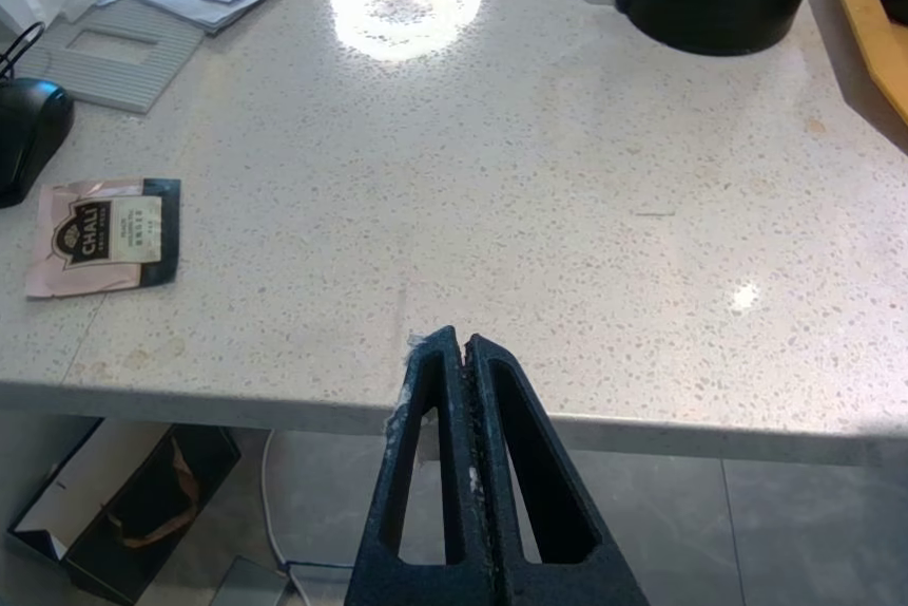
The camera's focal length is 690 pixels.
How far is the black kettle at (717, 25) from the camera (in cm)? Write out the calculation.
Actual size ≈ 11.8 cm
Edges: (635, 25), (791, 25)
Apparent size = 791 - 635 = 156 px
Distance = focal length * actual size / apparent size = 690 * 11.8 / 156 = 52.2 cm
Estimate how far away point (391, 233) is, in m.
0.452
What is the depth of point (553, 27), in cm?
56.7
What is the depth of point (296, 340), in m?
0.409
